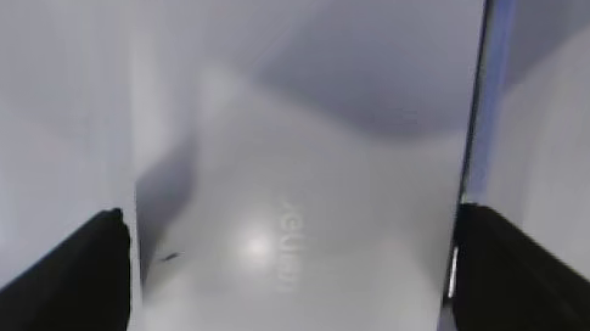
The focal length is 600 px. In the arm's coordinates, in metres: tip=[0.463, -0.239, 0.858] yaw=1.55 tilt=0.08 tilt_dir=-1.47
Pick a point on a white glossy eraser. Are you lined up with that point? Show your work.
White glossy eraser: at (304, 132)
Going straight down, the gripper lands at: (289, 245)
Gap right in the picture ~ 0.002 m
Gap up in the picture ~ 0.026 m
Picture right, in the arm's axes = (cos(yaw), sin(yaw)) = (cos(1.55), sin(1.55)) = (0.021, 1.000)
Picture up, in the arm's axes = (-sin(yaw), cos(yaw)) = (-1.000, 0.021)
Move = gap right * picture right + gap up * picture up = 0.002 * (0.021, 1.000) + 0.026 * (-1.000, 0.021) = (-0.026, 0.003) m
Goal = tip + move = (0.463, -0.239) + (-0.026, 0.003) = (0.437, -0.236) m
Length of the move = sqrt((-0.026)**2 + 0.003**2) = 0.026 m
Lined up (within 0.02 m)? 0.026 >= 0.02, so no
